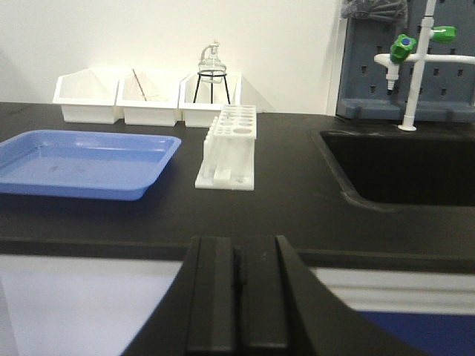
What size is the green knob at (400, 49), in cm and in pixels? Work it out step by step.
Physical size: about 3.9 cm
Edge pixels: (392, 44), (409, 54)
Apparent size = sqrt((409 - 392)^2 + (54 - 44)^2) = 20 px
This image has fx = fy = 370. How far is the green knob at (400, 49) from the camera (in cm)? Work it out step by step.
Distance from the camera = focal length * physical size / apparent size = 370 * 3.9 / 20 = 72.2 cm
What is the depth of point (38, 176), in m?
0.64
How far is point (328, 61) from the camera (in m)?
1.10
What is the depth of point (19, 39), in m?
1.11
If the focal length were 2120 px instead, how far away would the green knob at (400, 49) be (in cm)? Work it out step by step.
Distance from the camera = focal length * physical size / apparent size = 2120 * 3.9 / 20 = 413.4 cm
